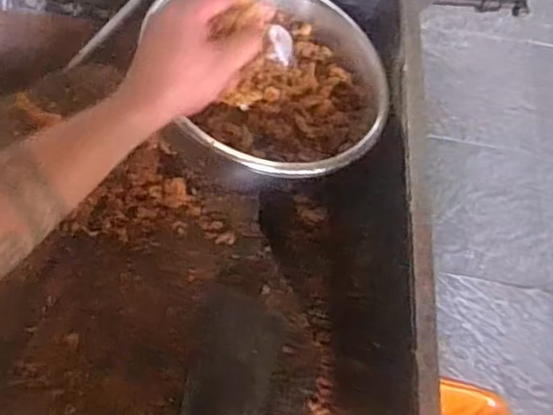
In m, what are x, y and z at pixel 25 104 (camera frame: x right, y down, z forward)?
(-0.308, -0.126, 0.703)

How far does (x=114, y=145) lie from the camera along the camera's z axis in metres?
0.457

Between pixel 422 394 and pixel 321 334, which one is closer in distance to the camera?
pixel 422 394

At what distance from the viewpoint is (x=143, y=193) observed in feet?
2.338

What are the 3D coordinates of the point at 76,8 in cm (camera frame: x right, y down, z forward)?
(-27.1, -27.1, 78.7)

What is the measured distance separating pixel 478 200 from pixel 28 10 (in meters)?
1.522

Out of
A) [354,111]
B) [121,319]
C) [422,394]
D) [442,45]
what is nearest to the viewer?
[422,394]

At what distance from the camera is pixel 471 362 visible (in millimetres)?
1851

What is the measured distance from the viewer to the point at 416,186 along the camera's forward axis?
0.638 meters

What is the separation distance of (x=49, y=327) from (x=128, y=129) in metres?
0.286

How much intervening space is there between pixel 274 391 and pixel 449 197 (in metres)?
1.446

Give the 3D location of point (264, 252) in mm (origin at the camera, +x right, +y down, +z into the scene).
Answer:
(-21, 50, 722)

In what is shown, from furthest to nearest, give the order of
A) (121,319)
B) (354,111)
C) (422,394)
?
(354,111) → (121,319) → (422,394)

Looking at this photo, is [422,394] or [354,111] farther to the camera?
[354,111]

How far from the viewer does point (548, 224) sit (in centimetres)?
204.2

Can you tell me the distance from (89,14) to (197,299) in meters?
0.415

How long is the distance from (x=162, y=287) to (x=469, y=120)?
167.3 cm

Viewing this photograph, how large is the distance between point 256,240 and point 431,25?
5.647 feet

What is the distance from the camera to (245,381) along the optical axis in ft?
2.079

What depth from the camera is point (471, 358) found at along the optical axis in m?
1.855

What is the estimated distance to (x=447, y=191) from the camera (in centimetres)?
198.6

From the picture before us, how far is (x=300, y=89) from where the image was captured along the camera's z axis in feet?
2.348
